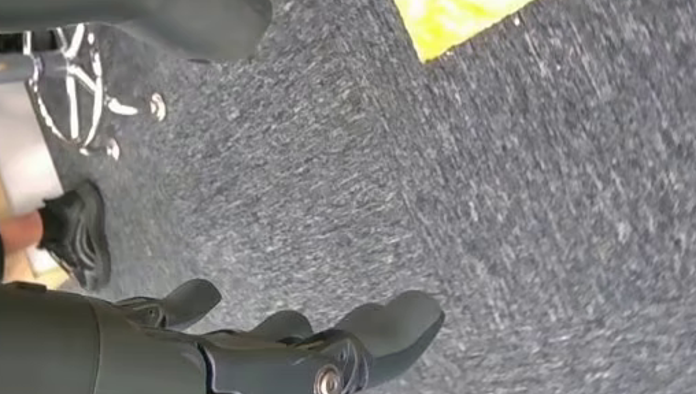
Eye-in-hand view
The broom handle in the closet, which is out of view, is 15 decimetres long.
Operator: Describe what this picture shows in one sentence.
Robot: Dark robotic fingers reach over a speckled grey carpet, with a bright yellow item at the top edge and a person's foot and a shiny metal chair or stand base at the left.
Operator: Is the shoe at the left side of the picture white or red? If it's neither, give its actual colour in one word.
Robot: Black
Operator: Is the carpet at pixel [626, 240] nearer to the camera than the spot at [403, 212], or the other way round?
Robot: The carpet at pixel [626, 240].
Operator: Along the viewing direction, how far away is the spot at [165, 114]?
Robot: Approximately 120 cm.
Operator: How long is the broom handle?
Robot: The broom handle is 15 decimetres long.
